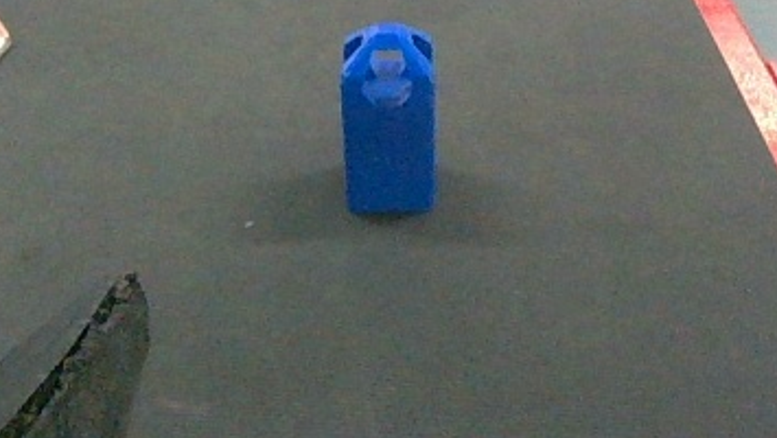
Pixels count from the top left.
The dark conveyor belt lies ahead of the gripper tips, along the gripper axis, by 6.9 inches.
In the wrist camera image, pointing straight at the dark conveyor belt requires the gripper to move down.
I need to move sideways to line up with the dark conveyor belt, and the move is 1.9 inches right.
